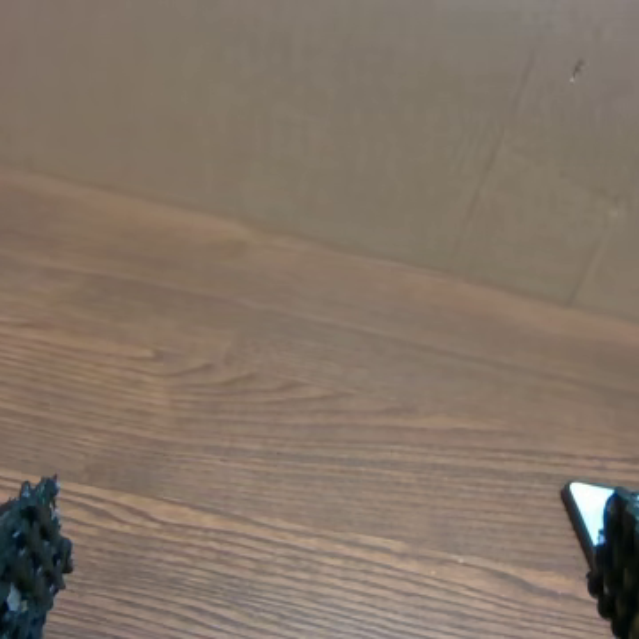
In the left-right direction, the phone is displaced from the claw by 15.9 cm to the right.
Moving straight along its axis, the tool tip reaches the level of the phone after 20.8 cm.
